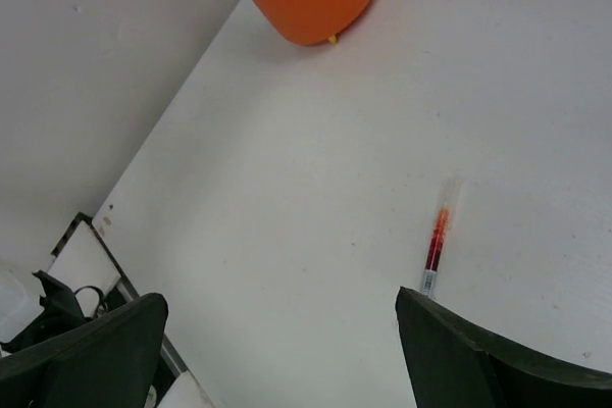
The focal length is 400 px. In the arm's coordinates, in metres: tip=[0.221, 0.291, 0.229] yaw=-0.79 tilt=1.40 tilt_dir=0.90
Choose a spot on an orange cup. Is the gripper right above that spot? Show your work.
Orange cup: pixel (305, 20)
Where the gripper would land: (437, 380)
Error right in the picture: about -0.062 m
Error up in the picture: about 0.394 m
Picture right, in the arm's axes = (cos(yaw), sin(yaw)) = (cos(-0.79), sin(-0.79)) = (0.704, -0.710)
Picture up, in the arm's axes = (-sin(yaw), cos(yaw)) = (0.710, 0.704)
Move = error right * picture right + error up * picture up = -0.062 * (0.704, -0.710) + 0.394 * (0.710, 0.704) = (0.236, 0.321) m
Target = tip + move = (0.221, 0.291) + (0.236, 0.321) = (0.457, 0.612) m
Distance to move = sqrt(0.236^2 + 0.321^2) = 0.398 m
Lined up (within 0.02 m)? 0.398 >= 0.02, so no
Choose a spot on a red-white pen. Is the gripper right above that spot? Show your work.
Red-white pen: pixel (450, 191)
Where the gripper would land: (437, 380)
Error right in the picture: about 0.040 m
Error up in the picture: about 0.152 m
Picture right, in the arm's axes = (cos(yaw), sin(yaw)) = (cos(-0.79), sin(-0.79)) = (0.704, -0.710)
Picture up, in the arm's axes = (-sin(yaw), cos(yaw)) = (0.710, 0.704)
Move = error right * picture right + error up * picture up = 0.040 * (0.704, -0.710) + 0.152 * (0.710, 0.704) = (0.136, 0.079) m
Target = tip + move = (0.221, 0.291) + (0.136, 0.079) = (0.357, 0.370) m
Distance to move = sqrt(0.136^2 + 0.079^2) = 0.157 m
Lined up (within 0.02 m)? 0.157 >= 0.02, so no
